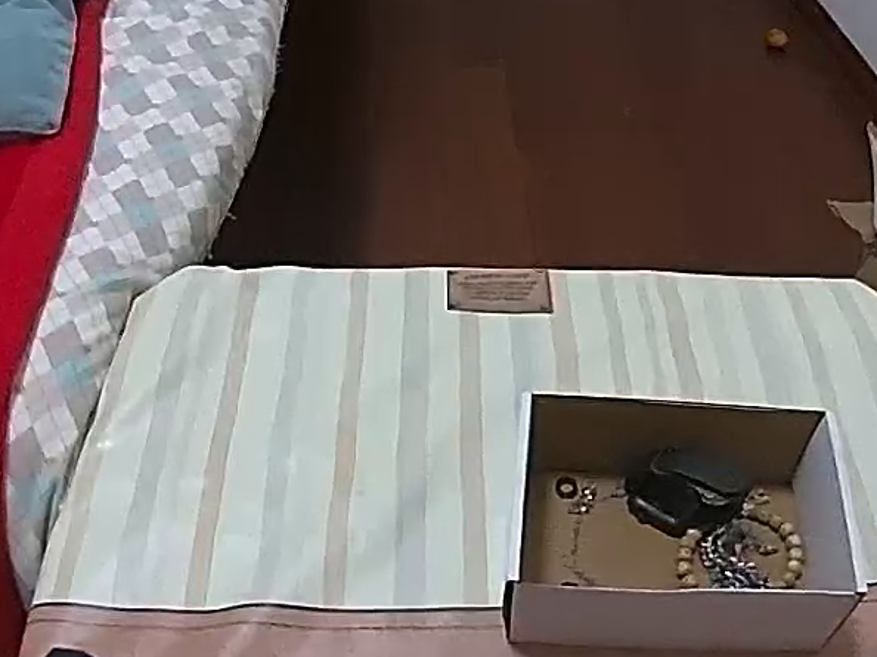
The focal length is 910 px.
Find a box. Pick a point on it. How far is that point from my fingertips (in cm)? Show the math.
Where the fingertips would meet: pixel (479, 627), depth ≈ 13.1 cm
Box: pixel (592, 437), depth ≈ 52.6 cm
Forward = object depth - fingertip depth = 52.6 - 13.1 = 39.5 cm
Right of the fingertips ≈ 6.5 cm
Down from the fingertips ≈ -0.8 cm
Straight-line distance = sqrt(forward^2 + right^2 + down^2) = sqrt(39.5^2 + 6.5^2 + (-0.8)^2) = 40.0 cm
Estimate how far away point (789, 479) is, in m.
0.544
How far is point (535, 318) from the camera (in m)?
0.641
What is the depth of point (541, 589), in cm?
43.0
